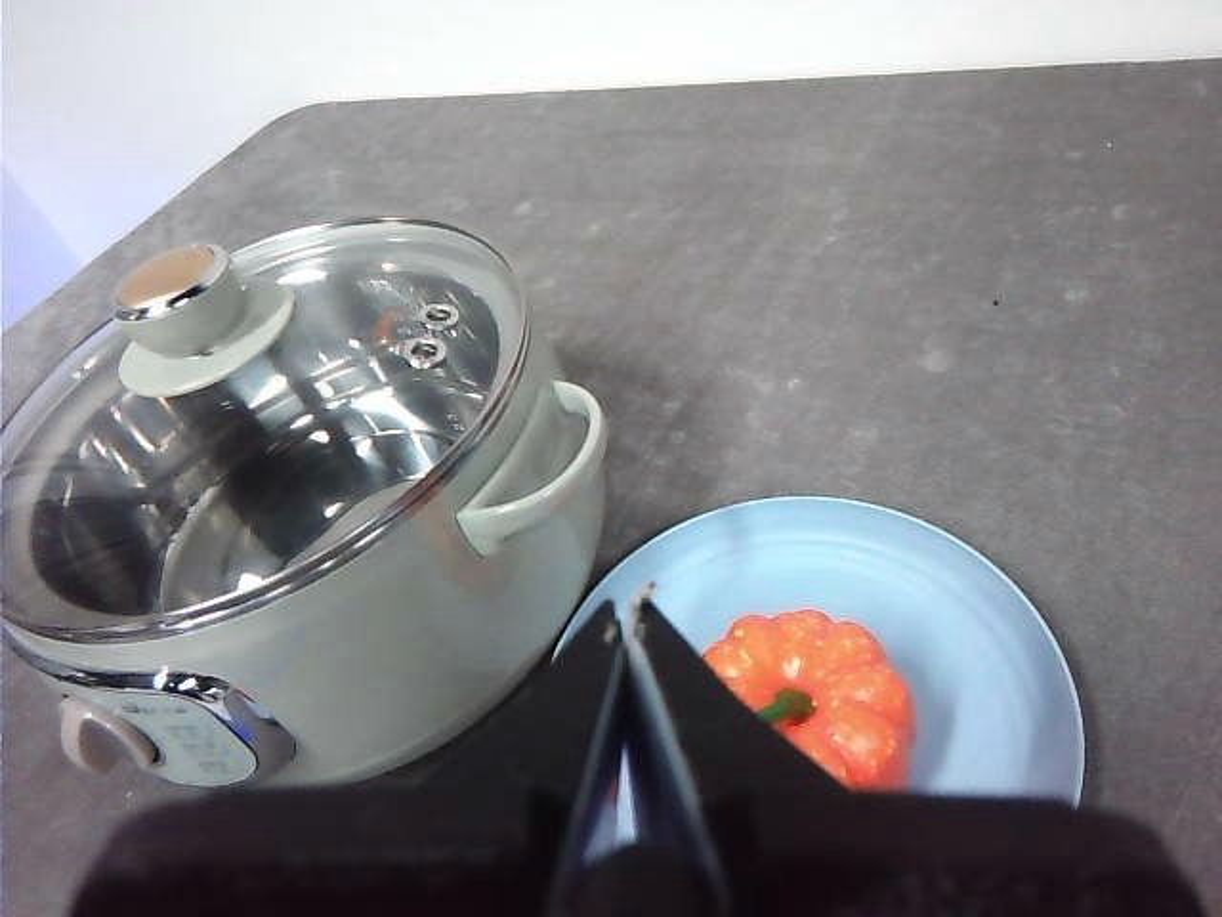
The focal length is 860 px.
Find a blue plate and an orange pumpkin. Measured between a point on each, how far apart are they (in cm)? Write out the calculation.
Blue plate: pixel (974, 648), depth ~ 34.3 cm
Orange pumpkin: pixel (812, 673), depth ~ 29.7 cm
Offset across the image ~ 7.4 cm
Depth offset = 34.3 - 29.7 = 4.6 cm
Total distance = sqrt(offset across the image**2 + depth offset**2) = sqrt(7.4**2 + 4.6**2) = 8.7 cm
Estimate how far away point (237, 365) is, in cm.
31.8
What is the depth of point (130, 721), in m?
0.299
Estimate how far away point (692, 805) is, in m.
0.078
